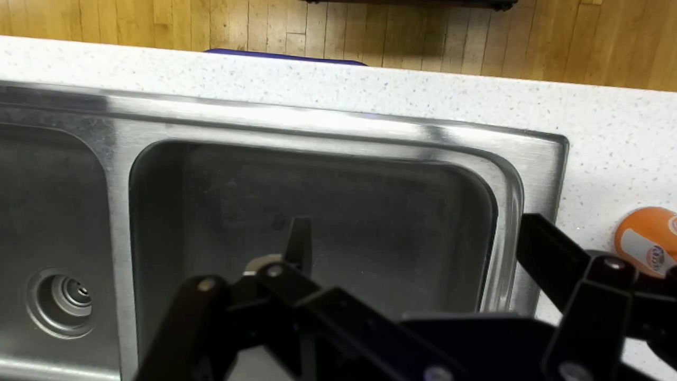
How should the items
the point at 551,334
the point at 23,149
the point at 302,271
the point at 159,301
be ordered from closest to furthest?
1. the point at 551,334
2. the point at 302,271
3. the point at 159,301
4. the point at 23,149

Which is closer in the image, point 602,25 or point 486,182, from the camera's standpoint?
point 486,182

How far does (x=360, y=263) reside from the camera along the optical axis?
51.3cm

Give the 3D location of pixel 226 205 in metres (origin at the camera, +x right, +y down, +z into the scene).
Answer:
(-0.149, 0.018, 0.502)

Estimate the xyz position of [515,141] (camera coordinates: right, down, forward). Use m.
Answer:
(0.153, -0.045, 0.342)

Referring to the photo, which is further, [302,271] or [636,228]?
[636,228]

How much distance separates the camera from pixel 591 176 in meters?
0.36

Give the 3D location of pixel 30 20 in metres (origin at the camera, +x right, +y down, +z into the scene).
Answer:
(-0.972, -0.535, 1.214)

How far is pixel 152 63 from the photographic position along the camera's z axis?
355mm

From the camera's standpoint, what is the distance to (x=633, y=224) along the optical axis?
0.35 meters

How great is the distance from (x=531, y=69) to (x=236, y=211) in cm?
110.2

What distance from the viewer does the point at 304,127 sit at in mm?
349

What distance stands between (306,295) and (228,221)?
0.43m

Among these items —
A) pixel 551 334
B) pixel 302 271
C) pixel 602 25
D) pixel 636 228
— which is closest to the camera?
pixel 551 334

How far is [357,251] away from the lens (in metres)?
0.51

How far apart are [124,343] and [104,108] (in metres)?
0.24

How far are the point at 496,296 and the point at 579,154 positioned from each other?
0.495ft

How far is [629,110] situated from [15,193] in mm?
752

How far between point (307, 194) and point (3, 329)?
1.850 ft

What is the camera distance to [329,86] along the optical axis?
0.35 m

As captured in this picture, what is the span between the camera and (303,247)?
132 mm

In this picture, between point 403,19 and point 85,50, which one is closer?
point 85,50

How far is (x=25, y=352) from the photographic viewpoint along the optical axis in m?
0.63
